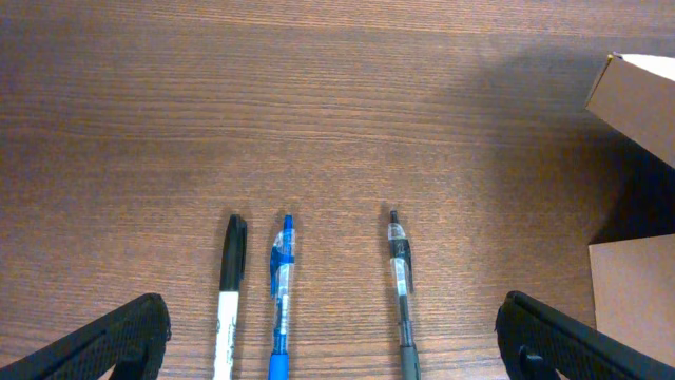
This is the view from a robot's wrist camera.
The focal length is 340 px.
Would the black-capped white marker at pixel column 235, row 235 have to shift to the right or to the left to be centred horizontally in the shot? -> right
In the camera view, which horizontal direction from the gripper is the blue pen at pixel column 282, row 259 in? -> left
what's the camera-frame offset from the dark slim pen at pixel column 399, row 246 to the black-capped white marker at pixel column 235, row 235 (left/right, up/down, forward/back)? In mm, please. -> left: 110 mm; up: 7 mm; back: 2 mm
